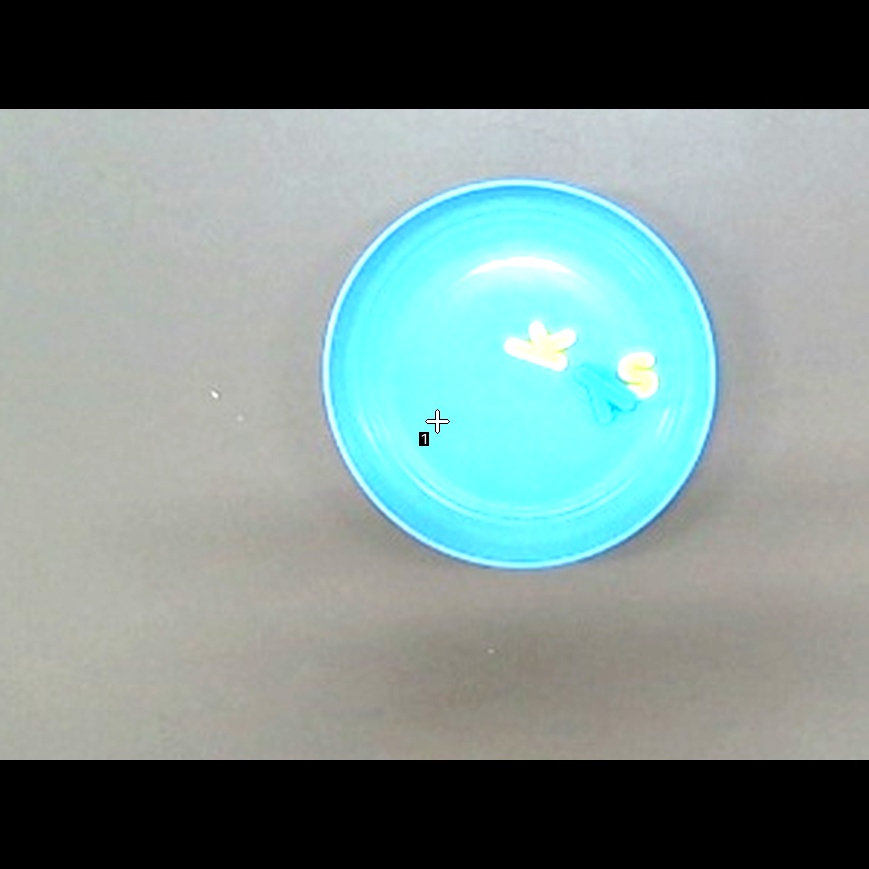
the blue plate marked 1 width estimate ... 7.8 inches
